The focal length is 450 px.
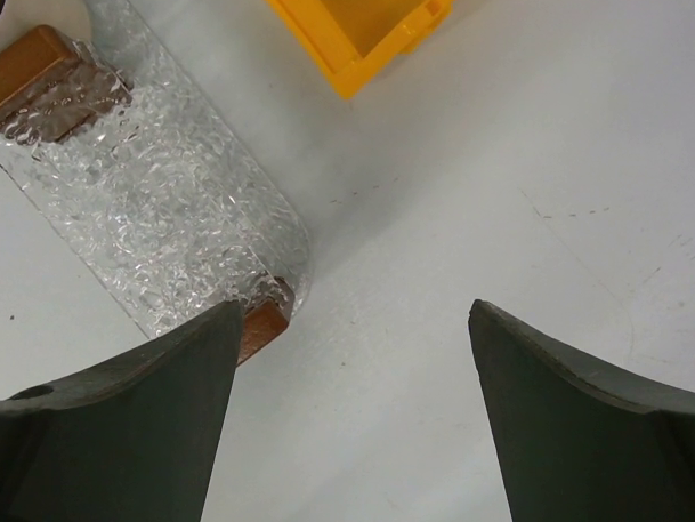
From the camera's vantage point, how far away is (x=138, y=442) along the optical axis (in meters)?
0.082

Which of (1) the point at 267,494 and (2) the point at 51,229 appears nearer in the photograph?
(2) the point at 51,229

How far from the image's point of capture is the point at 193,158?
0.303 metres

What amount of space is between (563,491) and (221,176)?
276 mm

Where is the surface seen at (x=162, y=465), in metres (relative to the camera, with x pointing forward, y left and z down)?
(0.091, 0.038, 0.042)

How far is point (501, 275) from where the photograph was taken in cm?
32.9

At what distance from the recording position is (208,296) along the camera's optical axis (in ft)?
1.021

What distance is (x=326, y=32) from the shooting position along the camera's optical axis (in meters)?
0.257

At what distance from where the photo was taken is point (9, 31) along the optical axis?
21.1cm

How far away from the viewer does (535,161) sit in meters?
0.319

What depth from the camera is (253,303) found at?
9.79 inches

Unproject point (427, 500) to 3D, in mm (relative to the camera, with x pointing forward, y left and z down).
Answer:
(352, -64, 191)

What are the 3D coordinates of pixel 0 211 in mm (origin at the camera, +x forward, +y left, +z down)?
(304, 235, -33)

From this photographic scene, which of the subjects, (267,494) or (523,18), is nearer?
(523,18)

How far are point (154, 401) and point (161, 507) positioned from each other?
23 millimetres

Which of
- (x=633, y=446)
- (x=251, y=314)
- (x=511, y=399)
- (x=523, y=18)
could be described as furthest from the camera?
(x=523, y=18)

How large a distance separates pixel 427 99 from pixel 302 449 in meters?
0.272

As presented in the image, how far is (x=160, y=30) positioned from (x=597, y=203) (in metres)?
0.329

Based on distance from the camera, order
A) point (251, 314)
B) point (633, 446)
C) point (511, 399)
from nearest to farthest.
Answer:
point (633, 446), point (511, 399), point (251, 314)

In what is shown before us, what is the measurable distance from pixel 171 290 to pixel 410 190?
6.72 inches

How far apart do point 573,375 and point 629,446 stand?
2.2 cm

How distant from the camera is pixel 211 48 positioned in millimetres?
296
